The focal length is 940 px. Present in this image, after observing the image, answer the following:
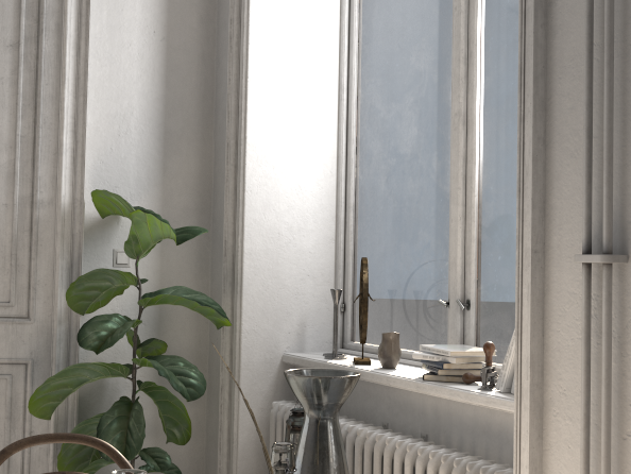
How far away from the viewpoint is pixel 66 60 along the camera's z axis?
408 cm

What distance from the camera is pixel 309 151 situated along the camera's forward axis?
13.9ft

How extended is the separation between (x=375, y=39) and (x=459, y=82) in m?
0.74

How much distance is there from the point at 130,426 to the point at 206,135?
4.73 ft

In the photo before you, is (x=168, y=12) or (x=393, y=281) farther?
(x=168, y=12)

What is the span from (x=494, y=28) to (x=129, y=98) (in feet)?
5.57

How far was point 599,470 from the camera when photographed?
7.31 feet

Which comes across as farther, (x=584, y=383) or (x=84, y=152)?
(x=84, y=152)

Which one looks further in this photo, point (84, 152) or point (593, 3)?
point (84, 152)

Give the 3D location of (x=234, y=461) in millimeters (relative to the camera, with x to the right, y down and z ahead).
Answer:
(-350, 965, 4056)

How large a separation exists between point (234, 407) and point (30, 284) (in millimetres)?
1032

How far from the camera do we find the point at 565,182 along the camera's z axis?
2.36 metres

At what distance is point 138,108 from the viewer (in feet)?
13.9

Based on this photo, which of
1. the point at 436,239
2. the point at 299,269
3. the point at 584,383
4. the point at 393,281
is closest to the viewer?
the point at 584,383

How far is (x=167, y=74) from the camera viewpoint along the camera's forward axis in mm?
4313

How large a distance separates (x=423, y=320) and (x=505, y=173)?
28.8 inches

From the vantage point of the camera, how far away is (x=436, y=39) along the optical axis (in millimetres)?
3744

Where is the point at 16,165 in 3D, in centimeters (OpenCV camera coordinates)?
(-130, -31, 407)

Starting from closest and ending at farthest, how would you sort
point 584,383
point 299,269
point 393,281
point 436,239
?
point 584,383
point 436,239
point 393,281
point 299,269

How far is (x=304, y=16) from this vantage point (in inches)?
167

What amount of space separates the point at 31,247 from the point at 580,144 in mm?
2592

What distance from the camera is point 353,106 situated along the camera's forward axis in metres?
4.26

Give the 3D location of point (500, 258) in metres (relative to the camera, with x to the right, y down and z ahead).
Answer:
(0.66, 0.08, 3.35)
